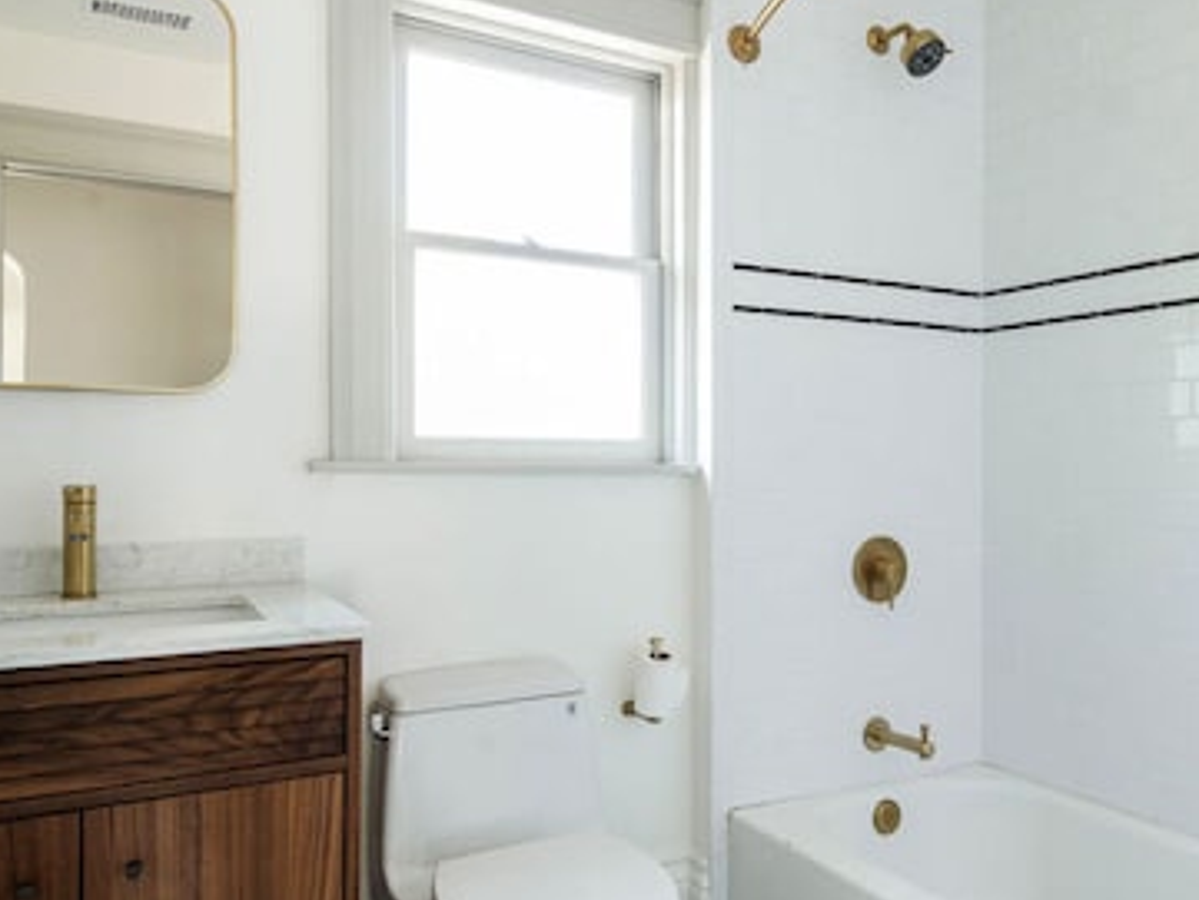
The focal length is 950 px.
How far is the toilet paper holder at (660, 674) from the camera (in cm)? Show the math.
Edges: (656, 635), (656, 724)
Actual size ≈ 19.4 cm
Size in pixels = 724 − 635 = 89 px
Depth = focal length × actual size ÷ size in pixels = 950 × 19.4 ÷ 89 = 207.1 cm
